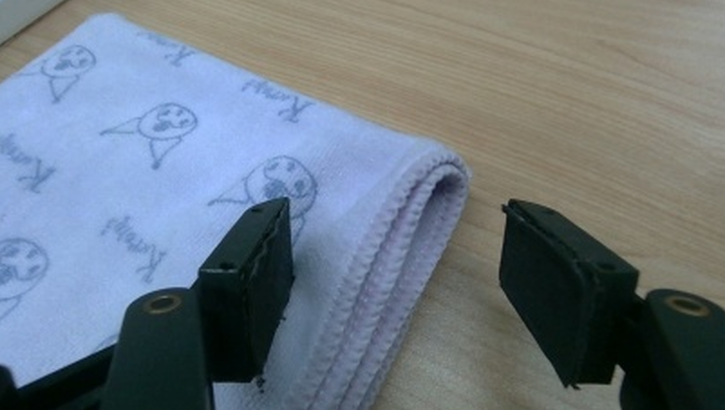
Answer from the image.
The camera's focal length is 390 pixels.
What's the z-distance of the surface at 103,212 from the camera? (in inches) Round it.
4 inches
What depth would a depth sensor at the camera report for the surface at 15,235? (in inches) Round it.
4 inches
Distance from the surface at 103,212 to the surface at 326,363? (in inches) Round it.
3 inches
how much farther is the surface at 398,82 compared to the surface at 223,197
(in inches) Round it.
2 inches
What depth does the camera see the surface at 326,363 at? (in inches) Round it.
3 inches
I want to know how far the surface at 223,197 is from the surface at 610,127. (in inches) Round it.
5 inches
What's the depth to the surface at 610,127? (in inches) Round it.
6 inches
